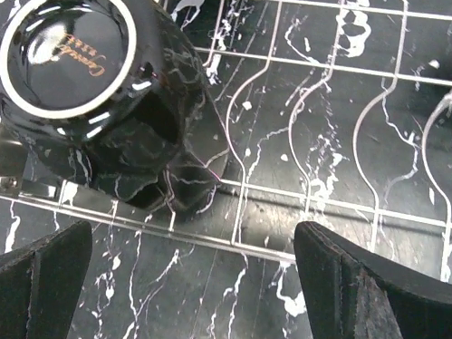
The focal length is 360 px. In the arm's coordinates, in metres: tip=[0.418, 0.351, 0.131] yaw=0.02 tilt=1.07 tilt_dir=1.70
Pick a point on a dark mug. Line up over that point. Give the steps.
Dark mug: pixel (101, 82)
Spot straight below the gripper: (227, 238)
Offset right in the image ≈ -0.018 m
Offset up in the image ≈ 0.041 m
Image right, in the arm's axes = (cos(yaw), sin(yaw)) = (cos(0.02), sin(0.02)) = (1.000, 0.020)
Image up, in the arm's axes = (-sin(yaw), cos(yaw)) = (-0.020, 1.000)
Move = offset right × image right + offset up × image up = -0.018 × (1.000, 0.020) + 0.041 × (-0.020, 1.000) = (-0.019, 0.041) m
New position = tip + move = (0.418, 0.351) + (-0.019, 0.041) = (0.399, 0.392) m
Length of the move = √((-0.019)² + 0.041²) = 0.045 m
Lined up already (within 0.02 m)? 0.045 ≥ 0.02, so no
